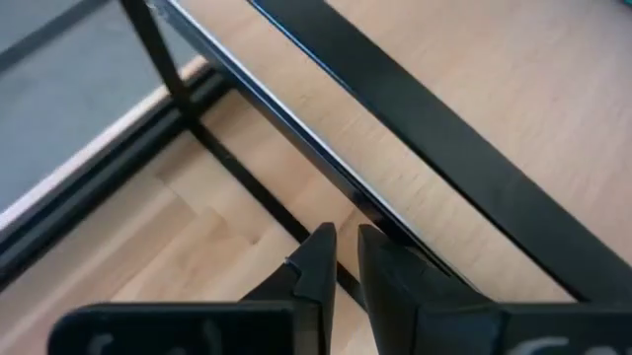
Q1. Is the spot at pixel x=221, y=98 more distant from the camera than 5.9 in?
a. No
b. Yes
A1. b.

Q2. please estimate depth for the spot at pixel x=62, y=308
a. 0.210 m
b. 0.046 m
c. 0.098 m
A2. a.

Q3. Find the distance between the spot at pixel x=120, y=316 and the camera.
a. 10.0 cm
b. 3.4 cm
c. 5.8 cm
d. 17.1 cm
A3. b.

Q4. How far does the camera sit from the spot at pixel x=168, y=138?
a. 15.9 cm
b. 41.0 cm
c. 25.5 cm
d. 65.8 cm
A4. c.

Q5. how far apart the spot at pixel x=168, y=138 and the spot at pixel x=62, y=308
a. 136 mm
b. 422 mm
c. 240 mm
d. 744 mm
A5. a.

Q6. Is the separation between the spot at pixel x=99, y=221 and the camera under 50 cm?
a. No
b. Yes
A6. b.

